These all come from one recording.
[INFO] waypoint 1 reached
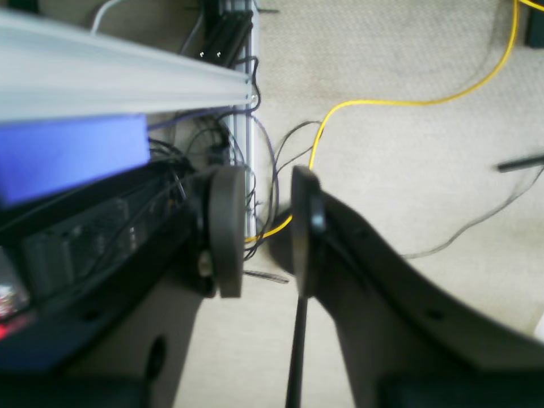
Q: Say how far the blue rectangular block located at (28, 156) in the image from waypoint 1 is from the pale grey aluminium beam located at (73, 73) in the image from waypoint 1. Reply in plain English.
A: I get 0.076 metres.
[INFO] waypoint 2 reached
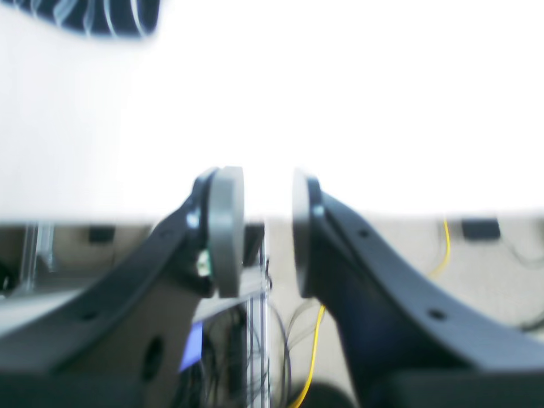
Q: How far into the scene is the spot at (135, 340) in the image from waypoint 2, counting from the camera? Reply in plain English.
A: Estimated at 0.060 metres.
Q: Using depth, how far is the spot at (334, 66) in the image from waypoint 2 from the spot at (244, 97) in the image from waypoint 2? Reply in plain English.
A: My estimate is 0.060 metres.
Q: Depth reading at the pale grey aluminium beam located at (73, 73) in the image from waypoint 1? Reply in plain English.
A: 0.214 metres.
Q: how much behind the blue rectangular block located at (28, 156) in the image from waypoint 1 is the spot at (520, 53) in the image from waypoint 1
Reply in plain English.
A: The spot at (520, 53) in the image from waypoint 1 is 0.470 metres farther back.
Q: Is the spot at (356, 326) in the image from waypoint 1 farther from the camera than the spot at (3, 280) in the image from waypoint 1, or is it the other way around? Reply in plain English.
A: I'd go with the spot at (3, 280) in the image from waypoint 1.
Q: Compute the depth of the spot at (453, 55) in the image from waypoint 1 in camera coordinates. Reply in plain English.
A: The camera is 0.665 metres from the spot at (453, 55) in the image from waypoint 1.
